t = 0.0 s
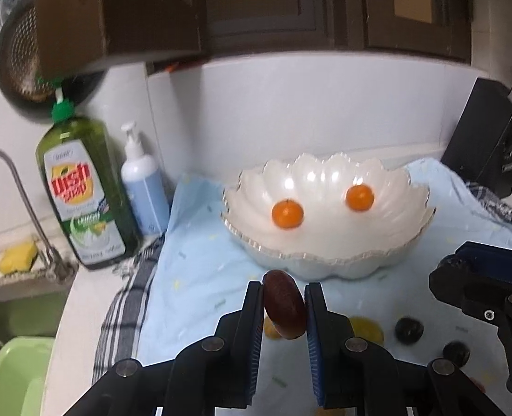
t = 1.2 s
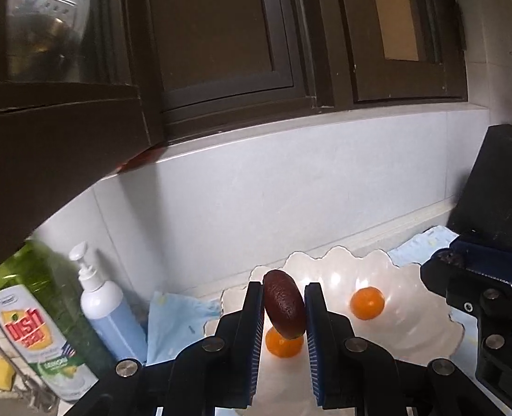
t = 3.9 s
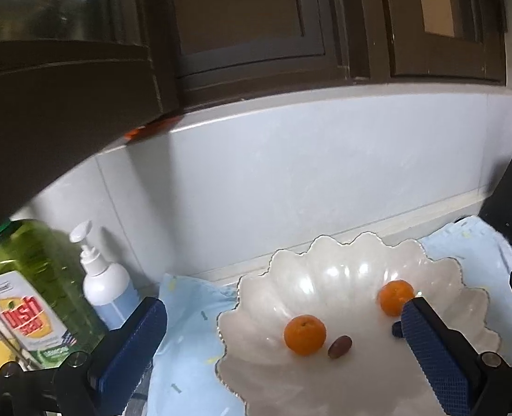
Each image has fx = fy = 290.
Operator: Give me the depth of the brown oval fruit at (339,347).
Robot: 11 in
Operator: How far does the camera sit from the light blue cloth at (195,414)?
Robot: 9 in
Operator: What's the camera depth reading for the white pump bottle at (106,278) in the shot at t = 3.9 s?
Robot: 11 in
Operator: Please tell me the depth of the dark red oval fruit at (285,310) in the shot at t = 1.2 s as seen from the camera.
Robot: 4 in
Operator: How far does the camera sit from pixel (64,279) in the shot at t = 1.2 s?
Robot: 11 in
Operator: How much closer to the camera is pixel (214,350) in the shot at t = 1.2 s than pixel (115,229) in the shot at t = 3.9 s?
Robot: 10 in
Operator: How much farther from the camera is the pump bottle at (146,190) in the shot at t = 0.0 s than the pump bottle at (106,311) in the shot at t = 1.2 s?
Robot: 4 in
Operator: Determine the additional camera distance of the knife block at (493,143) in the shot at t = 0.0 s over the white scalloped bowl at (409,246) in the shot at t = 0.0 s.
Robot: 5 in
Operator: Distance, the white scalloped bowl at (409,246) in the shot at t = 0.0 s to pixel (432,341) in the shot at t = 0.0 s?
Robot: 4 in
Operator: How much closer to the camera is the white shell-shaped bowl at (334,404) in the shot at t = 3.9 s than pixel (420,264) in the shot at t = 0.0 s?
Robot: 4 in
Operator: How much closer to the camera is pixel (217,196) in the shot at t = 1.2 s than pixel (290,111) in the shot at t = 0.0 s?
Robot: 4 in
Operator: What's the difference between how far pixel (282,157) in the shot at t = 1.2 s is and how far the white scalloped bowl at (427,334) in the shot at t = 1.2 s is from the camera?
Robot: 4 in
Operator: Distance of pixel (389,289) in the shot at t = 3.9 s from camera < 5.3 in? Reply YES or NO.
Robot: NO
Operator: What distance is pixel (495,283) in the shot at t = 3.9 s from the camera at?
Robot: 11 in
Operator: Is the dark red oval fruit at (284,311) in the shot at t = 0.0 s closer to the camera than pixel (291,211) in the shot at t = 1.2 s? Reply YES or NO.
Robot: YES
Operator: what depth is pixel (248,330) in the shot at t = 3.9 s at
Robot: 12 in
